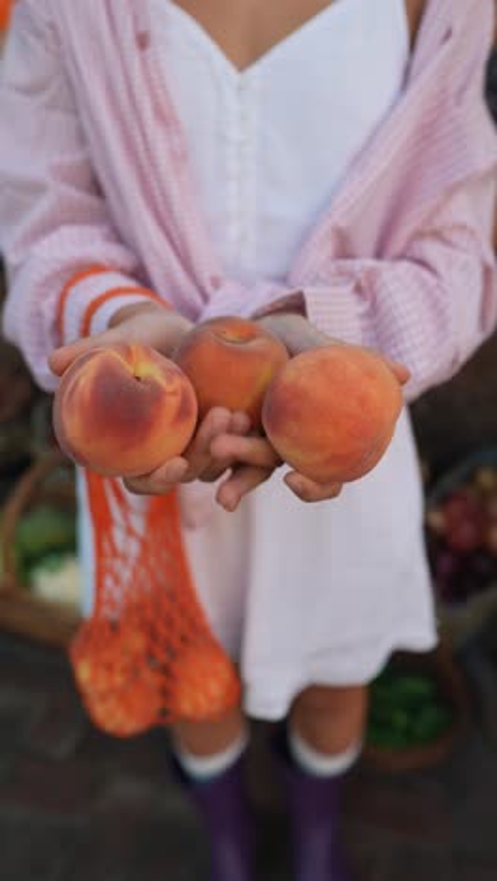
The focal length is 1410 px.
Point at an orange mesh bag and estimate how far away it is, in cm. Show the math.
Location: (145, 622)
Edges: (117, 480), (162, 723)
Size in the image = sqrt((162 - 117)**2 + (723 - 480)**2) = 247 px
Actual size ~ 28.4 cm
Distance = focal length * actual size / size in the image = 1410 * 28.4 / 247 = 162.1 cm
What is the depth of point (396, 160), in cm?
150.1
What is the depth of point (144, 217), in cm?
150.6
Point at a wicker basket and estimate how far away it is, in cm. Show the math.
Location: (452, 699)
Edges: (403, 772), (448, 648)
Size in the image = sqrt((448 - 403)**2 + (772 - 648)**2) = 132 px
Actual size ~ 20.9 cm
Distance = focal length * actual size / size in the image = 1410 * 20.9 / 132 = 223.2 cm
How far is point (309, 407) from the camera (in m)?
1.210
